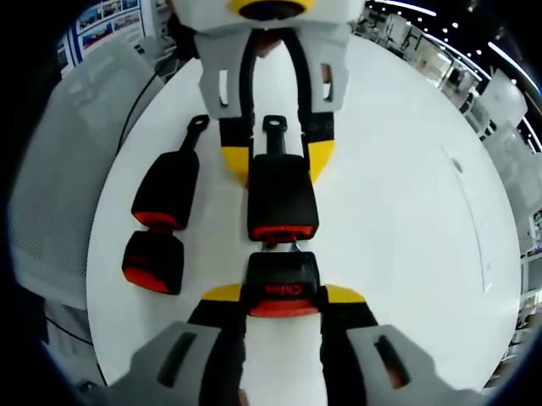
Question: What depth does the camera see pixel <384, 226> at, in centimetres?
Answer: 15.8

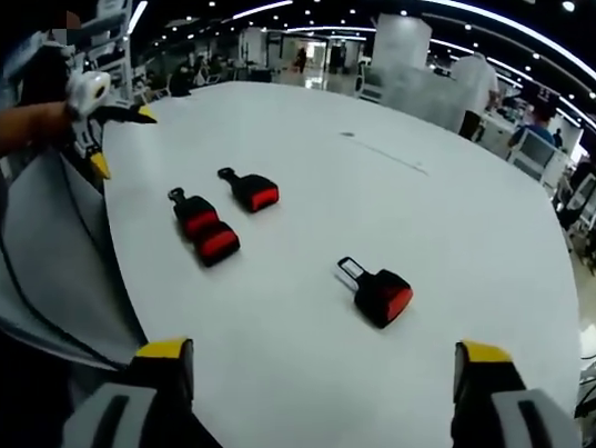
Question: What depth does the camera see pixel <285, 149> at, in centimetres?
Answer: 53.1

